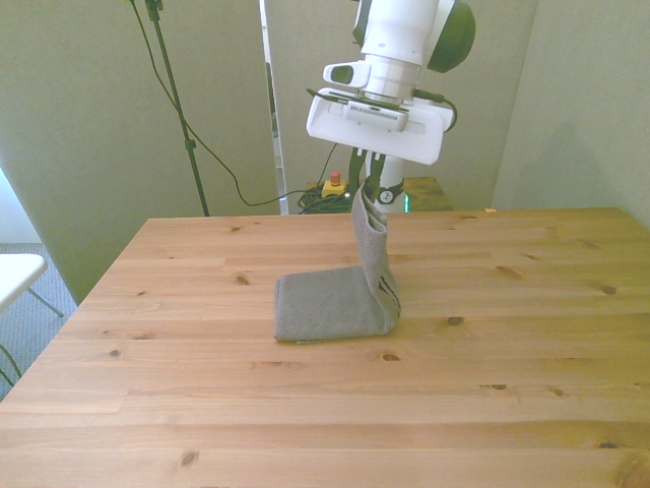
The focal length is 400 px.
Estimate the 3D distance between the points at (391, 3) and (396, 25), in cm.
2.6
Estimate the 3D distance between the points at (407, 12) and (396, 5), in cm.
1.6
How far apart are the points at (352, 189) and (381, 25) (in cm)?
22.6
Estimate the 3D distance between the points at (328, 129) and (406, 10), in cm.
18.1
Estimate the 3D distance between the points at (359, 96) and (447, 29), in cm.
16.3
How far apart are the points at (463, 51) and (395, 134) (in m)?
0.169
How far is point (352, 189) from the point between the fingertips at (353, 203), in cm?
2.8
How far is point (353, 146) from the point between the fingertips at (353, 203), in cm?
9.2
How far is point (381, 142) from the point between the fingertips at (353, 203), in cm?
10.9
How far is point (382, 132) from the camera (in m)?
0.577
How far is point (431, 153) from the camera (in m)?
0.573
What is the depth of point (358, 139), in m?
0.588
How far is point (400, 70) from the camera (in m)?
0.523
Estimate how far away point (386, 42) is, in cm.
51.5
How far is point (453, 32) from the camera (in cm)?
57.8
